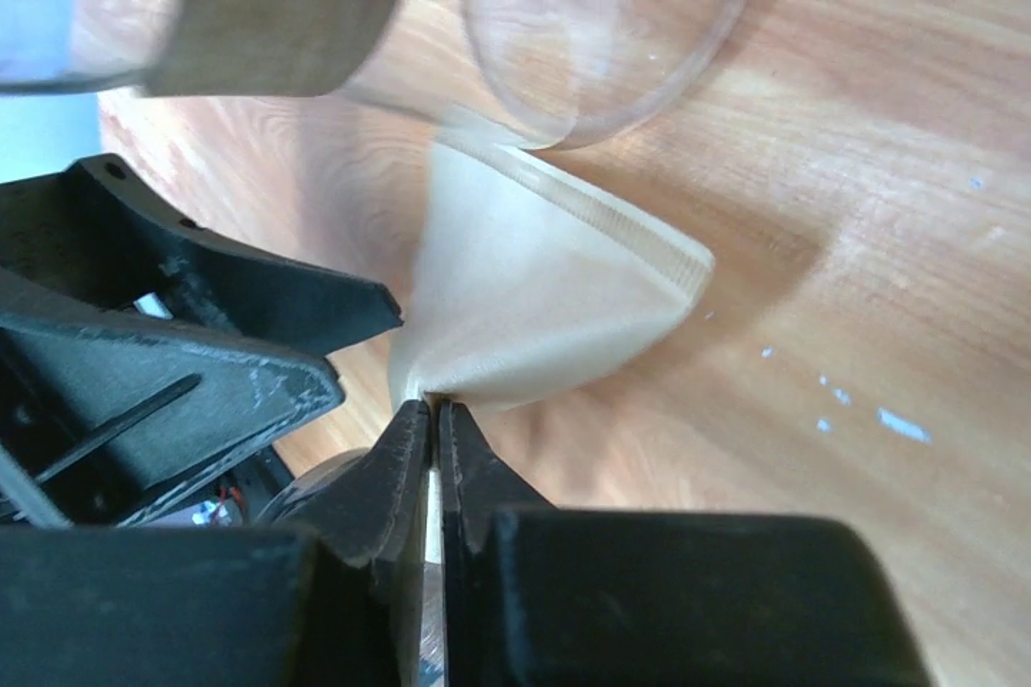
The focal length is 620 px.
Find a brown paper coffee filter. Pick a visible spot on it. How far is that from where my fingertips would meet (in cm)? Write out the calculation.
Where the fingertips would meet: pixel (410, 414), depth ~ 14.9 cm
Brown paper coffee filter: pixel (560, 278), depth ~ 16.6 cm
Ahead = object depth - fingertip depth = 16.6 - 14.9 = 1.7 cm
Right of the fingertips ~ 4.0 cm
Down from the fingertips ~ -3.5 cm
Straight-line distance = sqrt(ahead**2 + right**2 + down**2) = sqrt(1.7**2 + 4.0**2 + (-3.5)**2) = 5.6 cm
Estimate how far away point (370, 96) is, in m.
0.216
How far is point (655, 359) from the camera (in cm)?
15.3
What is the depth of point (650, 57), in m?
0.136
